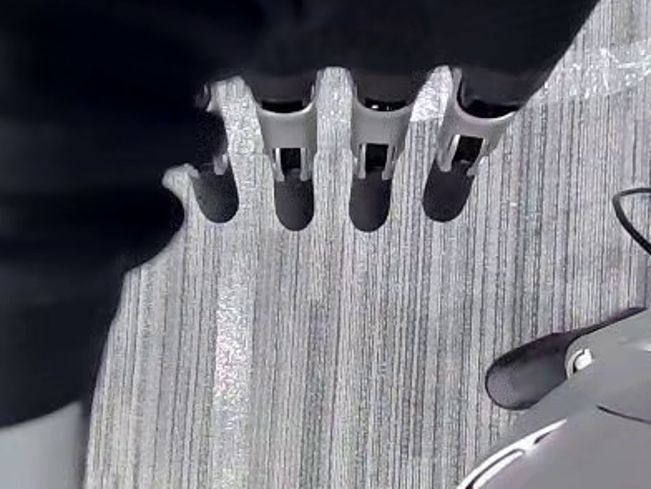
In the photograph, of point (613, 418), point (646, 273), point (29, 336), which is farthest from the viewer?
point (646, 273)

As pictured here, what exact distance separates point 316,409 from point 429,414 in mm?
142

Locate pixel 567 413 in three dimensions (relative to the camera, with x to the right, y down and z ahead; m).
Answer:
(0.082, 0.057, 0.171)

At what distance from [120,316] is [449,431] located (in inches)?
19.70

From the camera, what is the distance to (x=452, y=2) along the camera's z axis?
0.250 feet

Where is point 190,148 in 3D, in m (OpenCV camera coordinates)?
(-0.018, -0.012, 0.067)

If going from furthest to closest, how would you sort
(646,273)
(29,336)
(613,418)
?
(646,273) > (613,418) > (29,336)

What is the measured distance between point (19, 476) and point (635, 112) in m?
0.71

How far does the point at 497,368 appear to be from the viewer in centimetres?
57.5

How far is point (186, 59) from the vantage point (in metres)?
0.06

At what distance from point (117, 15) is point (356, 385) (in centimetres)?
61.0

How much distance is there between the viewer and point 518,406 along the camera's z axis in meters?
0.56

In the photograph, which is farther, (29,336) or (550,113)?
(550,113)

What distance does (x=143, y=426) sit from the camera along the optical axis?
0.70 m

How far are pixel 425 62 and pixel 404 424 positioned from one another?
57.4cm

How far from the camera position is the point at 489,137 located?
0.14 m

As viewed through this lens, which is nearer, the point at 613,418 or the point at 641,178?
the point at 613,418

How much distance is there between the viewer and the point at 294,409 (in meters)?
0.64

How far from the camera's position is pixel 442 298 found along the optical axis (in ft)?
2.03

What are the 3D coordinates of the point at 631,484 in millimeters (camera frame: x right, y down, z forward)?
(67, 53, 109)

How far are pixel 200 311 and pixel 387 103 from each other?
61.8 centimetres

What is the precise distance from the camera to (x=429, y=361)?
607 mm
